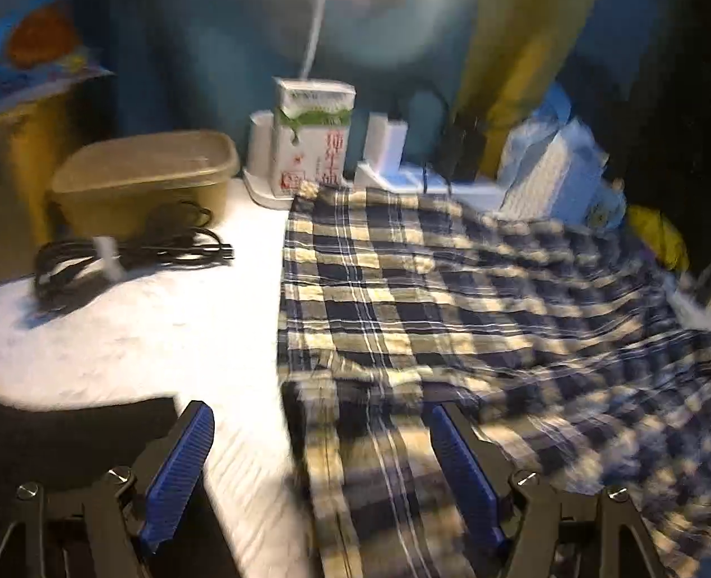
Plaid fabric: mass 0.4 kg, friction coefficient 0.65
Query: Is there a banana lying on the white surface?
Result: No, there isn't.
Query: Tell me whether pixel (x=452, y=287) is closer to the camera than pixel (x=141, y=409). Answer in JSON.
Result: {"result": false}
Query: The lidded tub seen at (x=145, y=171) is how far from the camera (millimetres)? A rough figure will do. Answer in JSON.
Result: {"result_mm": 215}
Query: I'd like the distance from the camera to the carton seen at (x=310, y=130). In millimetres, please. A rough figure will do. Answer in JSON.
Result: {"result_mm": 275}
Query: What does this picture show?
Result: A gripper's two fingers reach toward a white surface with a plaid piece of clothing or cloth, a bundled black cable, a plastic tub and a small carton on it.
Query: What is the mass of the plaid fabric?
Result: 0.4 kg
